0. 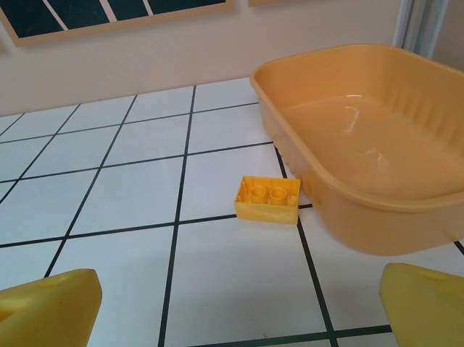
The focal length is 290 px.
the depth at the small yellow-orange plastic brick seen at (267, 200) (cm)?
The depth is 23.4 cm.

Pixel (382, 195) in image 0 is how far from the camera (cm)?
Approximately 23.4 cm.

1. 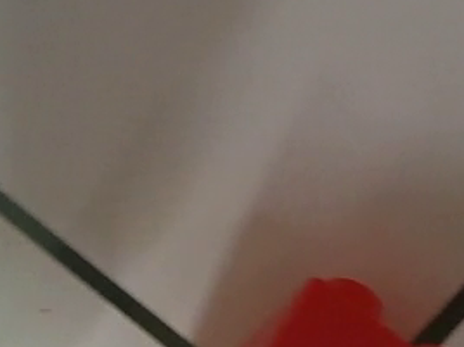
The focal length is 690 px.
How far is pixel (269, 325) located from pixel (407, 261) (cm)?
Looks like 2.4 cm.

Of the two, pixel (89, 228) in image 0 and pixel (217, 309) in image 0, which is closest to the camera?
Pixel (217, 309) in image 0 is nearer the lens.

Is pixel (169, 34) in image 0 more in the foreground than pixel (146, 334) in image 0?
no

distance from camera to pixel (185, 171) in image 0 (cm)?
Around 29.7 cm.

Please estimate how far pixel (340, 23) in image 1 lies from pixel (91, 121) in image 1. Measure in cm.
Estimated: 4.4 cm.

